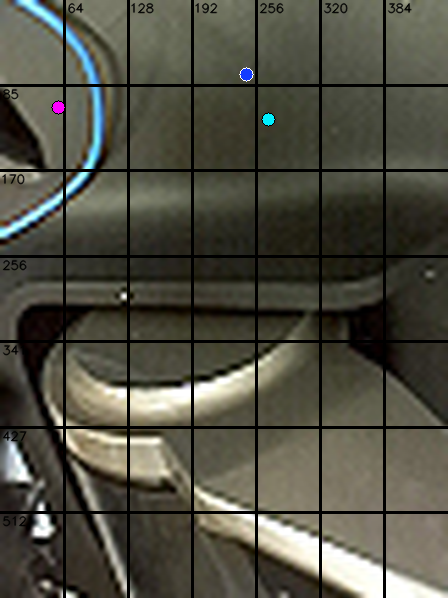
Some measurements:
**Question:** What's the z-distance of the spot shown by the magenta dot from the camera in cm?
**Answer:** 20.5 centimetres

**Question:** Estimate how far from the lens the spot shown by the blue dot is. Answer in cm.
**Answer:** 18.5 centimetres

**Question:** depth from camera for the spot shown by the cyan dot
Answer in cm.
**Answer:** 19.2 centimetres

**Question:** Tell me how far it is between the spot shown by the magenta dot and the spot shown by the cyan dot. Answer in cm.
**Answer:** 9.2 centimetres

